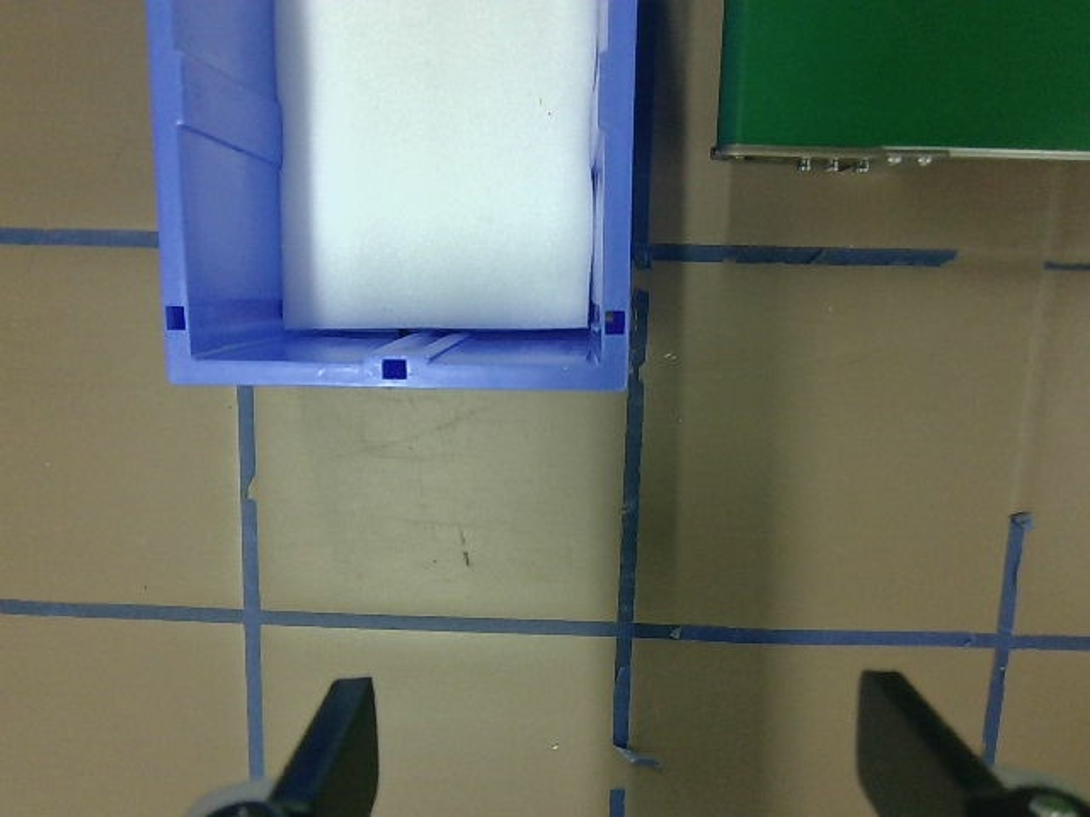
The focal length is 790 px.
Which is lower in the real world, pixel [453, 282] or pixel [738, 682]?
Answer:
pixel [738, 682]
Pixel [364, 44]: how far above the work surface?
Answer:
3.2 cm
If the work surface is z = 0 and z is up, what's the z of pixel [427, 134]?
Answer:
3.1 cm
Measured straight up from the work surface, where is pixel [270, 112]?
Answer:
4.6 cm
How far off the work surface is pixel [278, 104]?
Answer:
3.5 cm
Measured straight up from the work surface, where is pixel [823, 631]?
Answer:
0.0 cm
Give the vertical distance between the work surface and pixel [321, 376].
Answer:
14.0 cm
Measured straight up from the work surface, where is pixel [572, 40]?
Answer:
3.0 cm
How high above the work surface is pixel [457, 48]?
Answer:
3.1 cm
